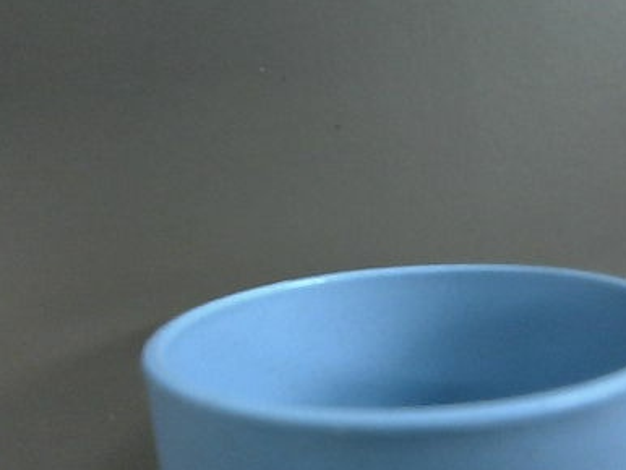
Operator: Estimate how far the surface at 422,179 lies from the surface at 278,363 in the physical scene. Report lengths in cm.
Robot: About 5.0 cm
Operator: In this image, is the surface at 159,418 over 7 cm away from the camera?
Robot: Yes
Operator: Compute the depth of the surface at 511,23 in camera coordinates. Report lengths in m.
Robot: About 0.165 m
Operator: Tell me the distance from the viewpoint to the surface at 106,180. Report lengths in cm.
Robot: About 15.2 cm
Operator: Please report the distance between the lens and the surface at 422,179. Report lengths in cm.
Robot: About 16.4 cm
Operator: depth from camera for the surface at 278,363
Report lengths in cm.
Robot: About 15.3 cm
